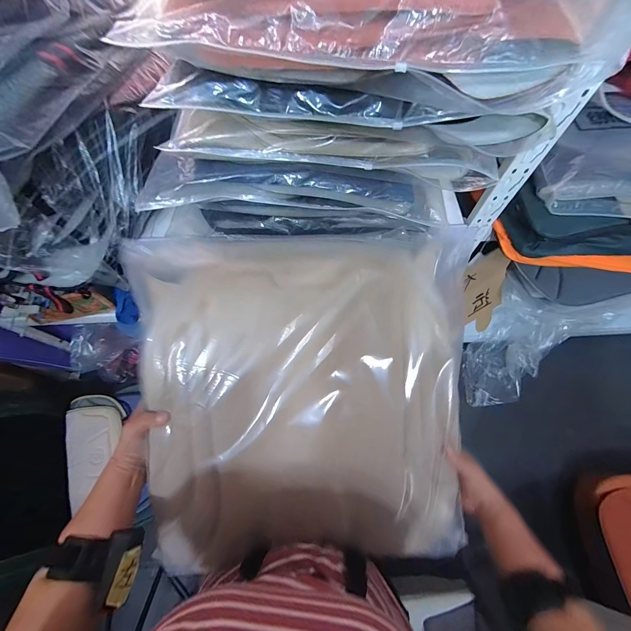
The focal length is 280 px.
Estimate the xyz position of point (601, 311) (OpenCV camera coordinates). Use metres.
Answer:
(1.138, -0.016, 1.115)

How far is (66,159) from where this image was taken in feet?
1.465

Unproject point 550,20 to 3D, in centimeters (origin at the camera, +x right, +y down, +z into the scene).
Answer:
(25.0, -31.3, 29.7)

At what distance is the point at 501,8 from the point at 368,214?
28.1cm

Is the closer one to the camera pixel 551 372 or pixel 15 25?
pixel 15 25

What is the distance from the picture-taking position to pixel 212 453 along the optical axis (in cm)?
36.6

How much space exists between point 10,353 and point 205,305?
3.878 feet

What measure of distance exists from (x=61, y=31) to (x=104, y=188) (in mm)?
211

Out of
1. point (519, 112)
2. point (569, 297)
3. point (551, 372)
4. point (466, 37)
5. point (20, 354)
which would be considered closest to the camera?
point (466, 37)

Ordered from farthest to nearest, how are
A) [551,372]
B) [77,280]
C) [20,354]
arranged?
1. [551,372]
2. [20,354]
3. [77,280]

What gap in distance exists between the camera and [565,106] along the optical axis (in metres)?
0.396

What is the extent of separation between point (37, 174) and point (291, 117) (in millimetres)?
405

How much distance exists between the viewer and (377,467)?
414 millimetres

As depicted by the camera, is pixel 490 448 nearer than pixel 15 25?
No

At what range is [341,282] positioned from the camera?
1.259 ft

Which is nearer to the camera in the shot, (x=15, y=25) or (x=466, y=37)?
(x=466, y=37)

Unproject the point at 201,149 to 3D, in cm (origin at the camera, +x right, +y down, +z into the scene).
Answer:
(-16.1, -23.5, 39.6)

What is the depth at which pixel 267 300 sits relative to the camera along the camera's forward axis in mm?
373

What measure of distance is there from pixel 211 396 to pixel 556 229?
0.648 meters

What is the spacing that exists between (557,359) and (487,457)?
0.621 meters

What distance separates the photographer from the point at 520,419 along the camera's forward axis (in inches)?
55.45

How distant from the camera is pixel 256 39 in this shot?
0.920 ft

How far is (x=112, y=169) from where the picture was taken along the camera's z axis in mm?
499
